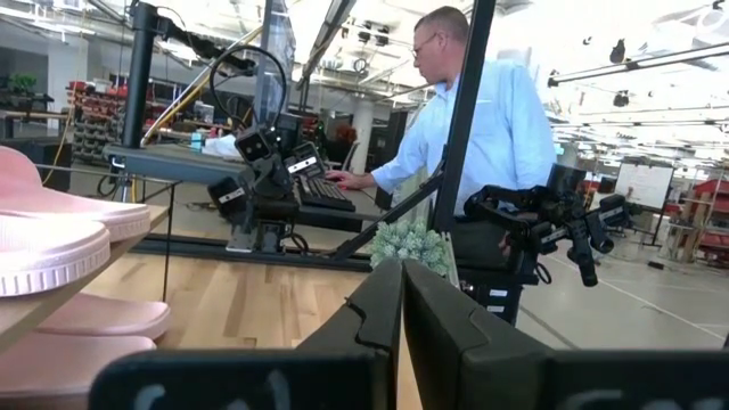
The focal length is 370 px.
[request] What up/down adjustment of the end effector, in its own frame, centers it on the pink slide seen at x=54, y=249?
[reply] Down 4.6 centimetres.
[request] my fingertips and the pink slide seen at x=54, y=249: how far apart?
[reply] About 23.8 centimetres.
